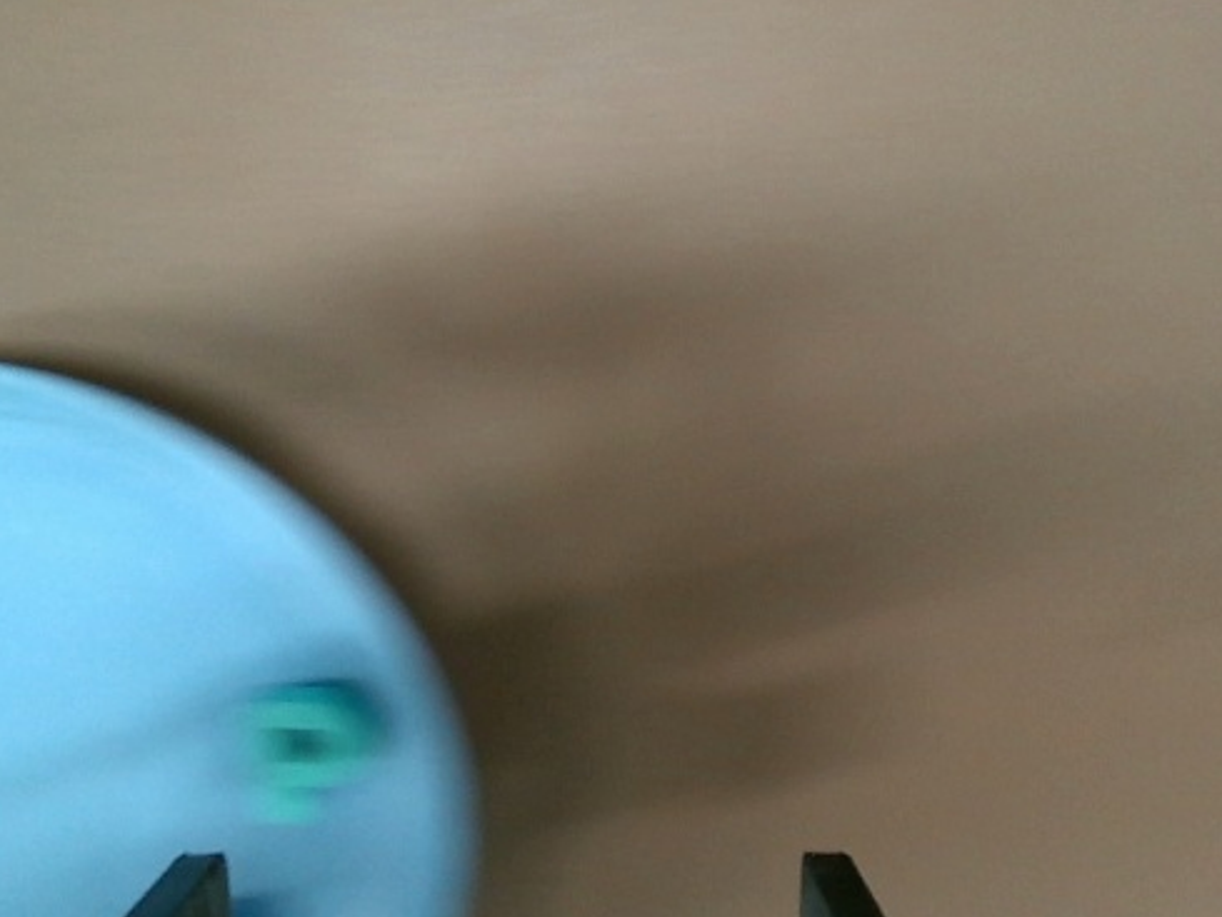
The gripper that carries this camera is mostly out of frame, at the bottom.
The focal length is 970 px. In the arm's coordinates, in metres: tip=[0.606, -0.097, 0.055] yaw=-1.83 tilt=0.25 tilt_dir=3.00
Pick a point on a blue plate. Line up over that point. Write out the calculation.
Blue plate: at (81, 653)
Going straight down, the gripper lands at: (526, 693)
Error right in the image ≈ -0.096 m
Error up in the image ≈ 0.016 m
Image right, in the arm's axes = (cos(yaw), sin(yaw)) = (cos(-1.83), sin(-1.83)) = (-0.256, -0.967)
Image up, in the arm's axes = (-sin(yaw), cos(yaw)) = (0.967, -0.256)
Move = error right × image right + error up × image up = -0.096 × (-0.256, -0.967) + 0.016 × (0.967, -0.256) = (0.040, 0.089) m
Target = tip + move = (0.606, -0.097) + (0.040, 0.089) = (0.646, -0.008) m
Distance to move = √(0.040² + 0.089²) = 0.098 m
Lined up to begin with (within 0.02 m)? 0.098 ≥ 0.02, so no
